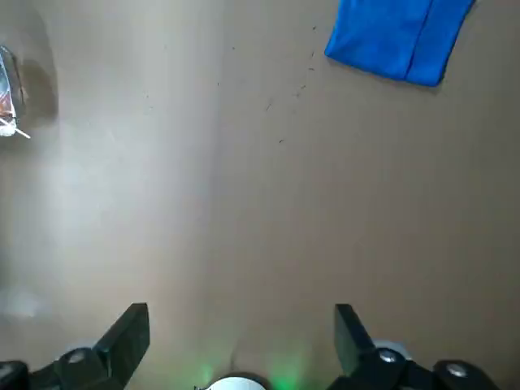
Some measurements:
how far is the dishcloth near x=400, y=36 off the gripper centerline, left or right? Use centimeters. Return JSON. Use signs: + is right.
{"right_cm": 20.3}
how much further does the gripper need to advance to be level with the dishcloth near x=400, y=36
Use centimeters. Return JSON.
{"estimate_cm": 31.5}
